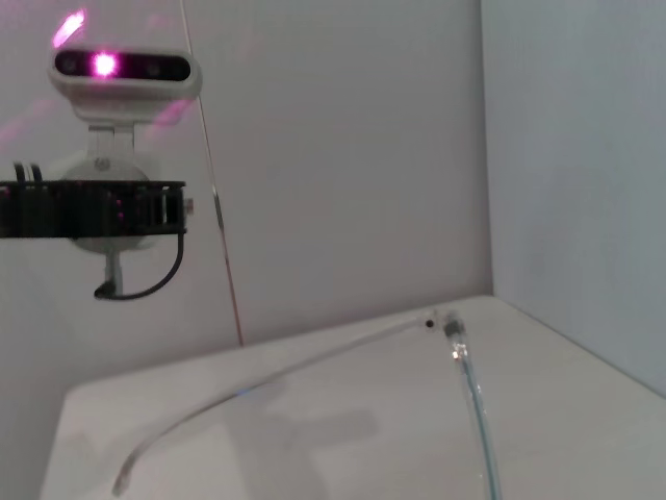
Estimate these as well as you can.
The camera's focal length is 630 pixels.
camera range to the point at <639, 354>: 66.1 centimetres
the point at <90, 374> z distance from camera: 82.3 centimetres
depth at the point at <612, 158>: 63.6 centimetres
